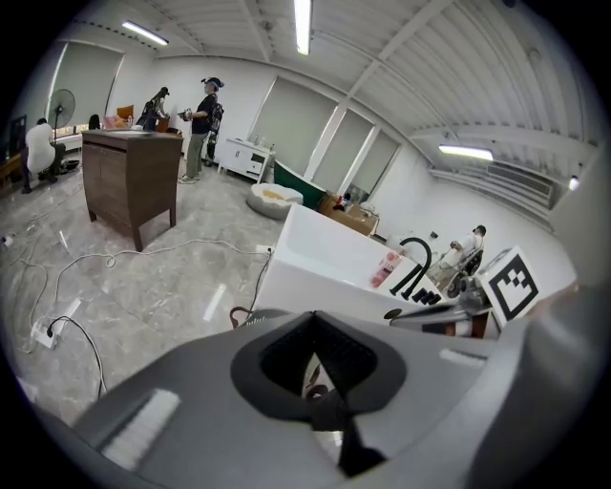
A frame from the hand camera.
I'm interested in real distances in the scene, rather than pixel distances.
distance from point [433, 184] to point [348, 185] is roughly 2.6 meters
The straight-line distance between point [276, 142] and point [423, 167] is 3.9 meters.
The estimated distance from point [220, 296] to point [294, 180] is 2.4 meters.
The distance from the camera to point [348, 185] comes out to 3.4 meters.
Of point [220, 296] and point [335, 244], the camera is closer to point [220, 296].
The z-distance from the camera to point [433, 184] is 3.2 meters.
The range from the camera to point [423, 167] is 3.1 meters.
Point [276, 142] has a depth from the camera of 2.8 meters.
